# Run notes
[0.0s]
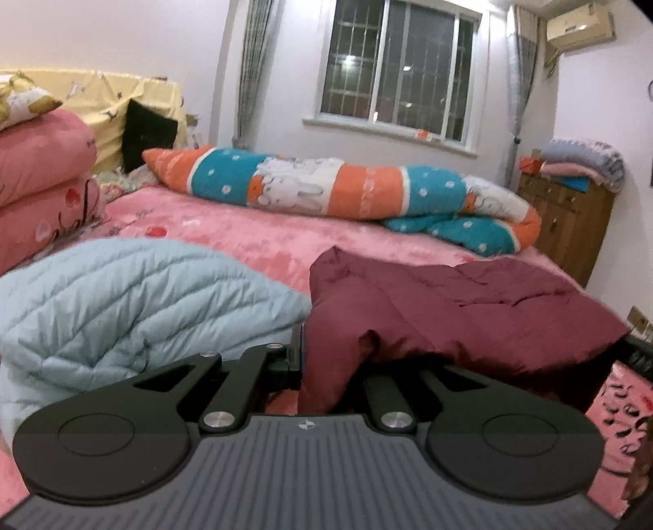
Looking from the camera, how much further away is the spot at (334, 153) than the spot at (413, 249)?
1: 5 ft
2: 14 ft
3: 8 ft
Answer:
1: 5 ft
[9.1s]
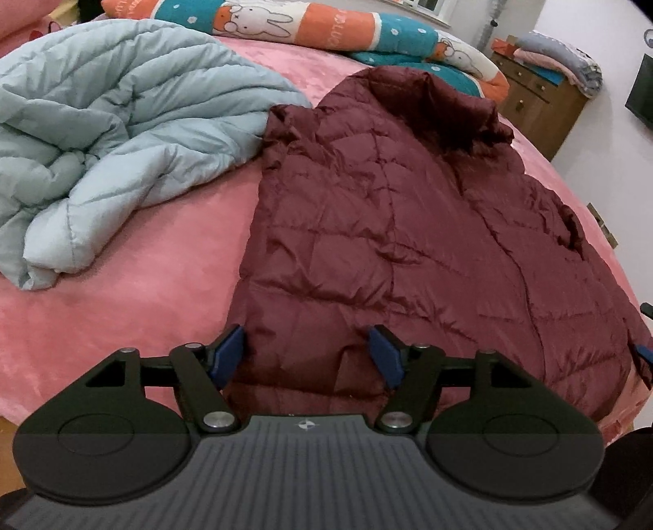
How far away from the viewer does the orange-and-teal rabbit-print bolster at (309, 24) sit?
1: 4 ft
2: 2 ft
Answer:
2: 2 ft
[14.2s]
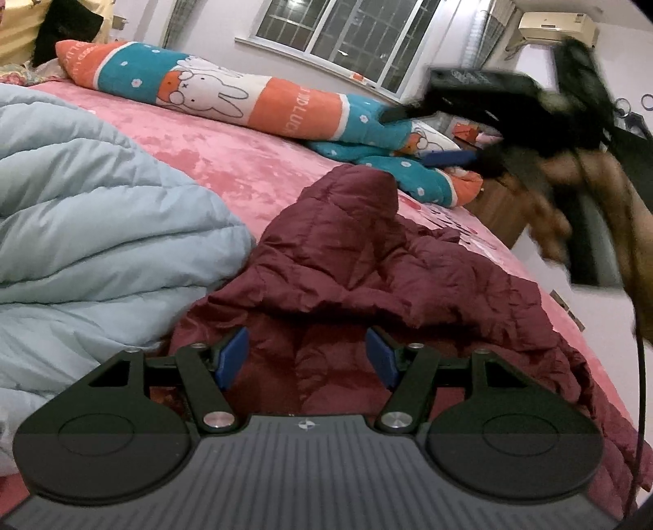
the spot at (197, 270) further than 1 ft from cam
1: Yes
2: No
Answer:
2: No
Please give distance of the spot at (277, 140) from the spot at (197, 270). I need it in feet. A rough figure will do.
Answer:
2 ft.
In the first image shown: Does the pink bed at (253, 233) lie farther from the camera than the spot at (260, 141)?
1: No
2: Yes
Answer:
1: No
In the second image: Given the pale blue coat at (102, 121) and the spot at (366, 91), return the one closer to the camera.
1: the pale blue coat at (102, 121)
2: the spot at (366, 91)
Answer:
1: the pale blue coat at (102, 121)
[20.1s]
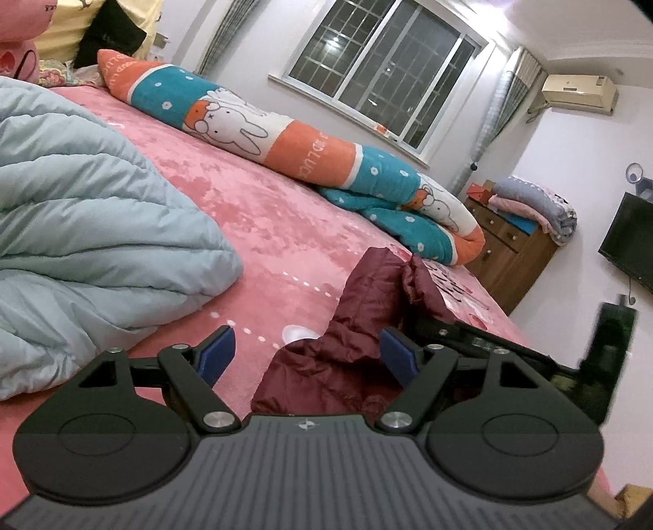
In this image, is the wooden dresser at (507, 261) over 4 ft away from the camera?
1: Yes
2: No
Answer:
1: Yes
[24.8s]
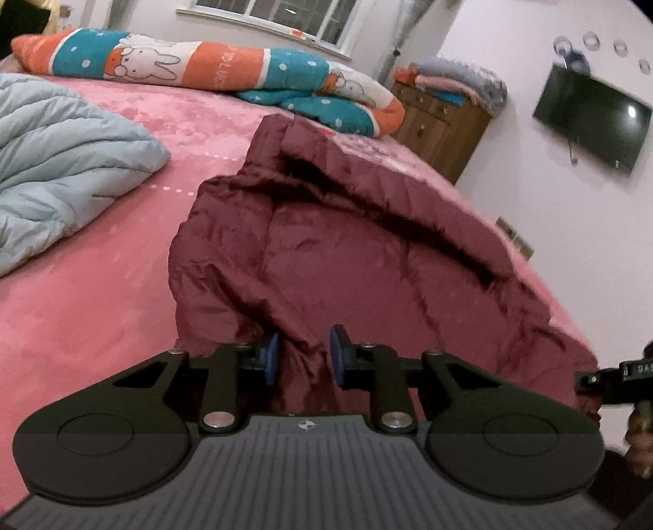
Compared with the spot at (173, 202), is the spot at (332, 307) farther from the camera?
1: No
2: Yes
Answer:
1: No
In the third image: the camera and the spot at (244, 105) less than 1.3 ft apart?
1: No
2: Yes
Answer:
1: No
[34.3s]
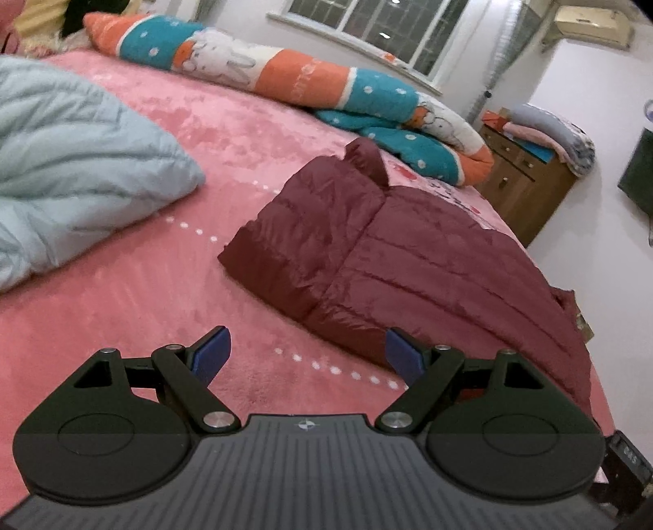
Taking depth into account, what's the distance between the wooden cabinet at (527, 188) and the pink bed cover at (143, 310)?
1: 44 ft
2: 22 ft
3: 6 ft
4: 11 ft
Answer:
3: 6 ft
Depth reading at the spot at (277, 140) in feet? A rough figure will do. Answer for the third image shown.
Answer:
2 ft.
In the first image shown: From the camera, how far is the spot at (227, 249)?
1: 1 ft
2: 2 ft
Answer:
2: 2 ft
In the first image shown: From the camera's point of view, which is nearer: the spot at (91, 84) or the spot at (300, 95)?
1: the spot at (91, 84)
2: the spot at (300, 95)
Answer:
1: the spot at (91, 84)
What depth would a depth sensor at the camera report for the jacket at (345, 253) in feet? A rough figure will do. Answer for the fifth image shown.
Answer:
1 ft.
